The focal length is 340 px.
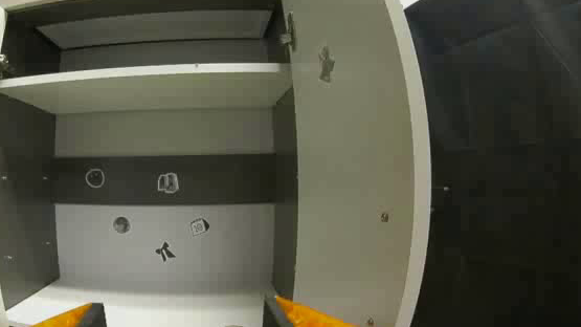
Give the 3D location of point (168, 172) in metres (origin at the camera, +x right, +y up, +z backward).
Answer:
(-0.257, -0.022, -0.668)

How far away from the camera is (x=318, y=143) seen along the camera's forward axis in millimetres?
385

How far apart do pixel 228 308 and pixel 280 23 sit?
588mm

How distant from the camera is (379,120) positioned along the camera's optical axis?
0.821 feet

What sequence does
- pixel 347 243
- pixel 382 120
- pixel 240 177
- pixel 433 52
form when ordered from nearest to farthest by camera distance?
pixel 382 120
pixel 347 243
pixel 240 177
pixel 433 52

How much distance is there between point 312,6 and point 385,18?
0.173 m

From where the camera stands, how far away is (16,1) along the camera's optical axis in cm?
35.6

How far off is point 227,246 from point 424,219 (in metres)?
0.559

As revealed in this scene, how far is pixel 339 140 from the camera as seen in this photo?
328 mm

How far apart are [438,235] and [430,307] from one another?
0.278m

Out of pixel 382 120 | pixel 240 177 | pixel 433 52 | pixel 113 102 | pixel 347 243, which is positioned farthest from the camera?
pixel 433 52

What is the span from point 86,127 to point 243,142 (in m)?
0.354

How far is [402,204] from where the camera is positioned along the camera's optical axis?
0.720ft

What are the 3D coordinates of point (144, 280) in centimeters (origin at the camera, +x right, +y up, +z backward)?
(-30.3, -29.9, -64.4)

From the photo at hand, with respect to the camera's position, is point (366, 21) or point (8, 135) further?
point (8, 135)

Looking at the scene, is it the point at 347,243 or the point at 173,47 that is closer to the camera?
the point at 347,243

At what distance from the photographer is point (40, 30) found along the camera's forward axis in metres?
0.482

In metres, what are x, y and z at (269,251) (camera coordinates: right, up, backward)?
(-0.038, -0.217, -0.714)

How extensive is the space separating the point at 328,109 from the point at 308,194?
0.123 m

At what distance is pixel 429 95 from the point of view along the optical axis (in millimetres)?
1100

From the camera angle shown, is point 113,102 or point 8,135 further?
point 113,102

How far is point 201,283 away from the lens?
67.5 cm

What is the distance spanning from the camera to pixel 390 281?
22.0cm
